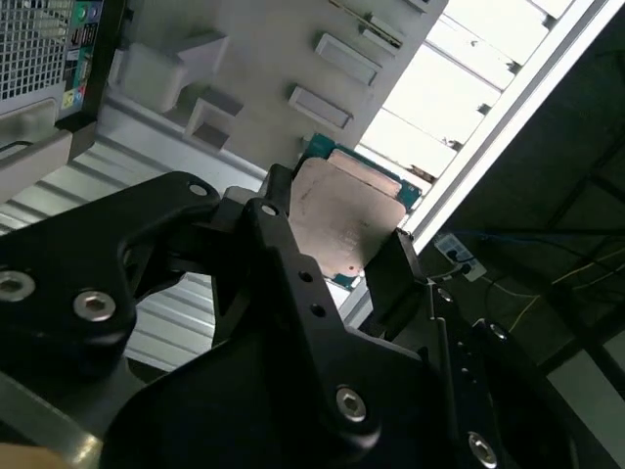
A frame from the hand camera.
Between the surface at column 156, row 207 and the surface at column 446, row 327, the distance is 79 millimeters.
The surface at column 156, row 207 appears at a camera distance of 92 millimeters.
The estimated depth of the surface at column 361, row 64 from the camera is 317 millimeters.
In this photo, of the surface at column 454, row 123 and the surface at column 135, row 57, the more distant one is the surface at column 454, row 123.
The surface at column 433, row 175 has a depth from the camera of 384 millimeters.
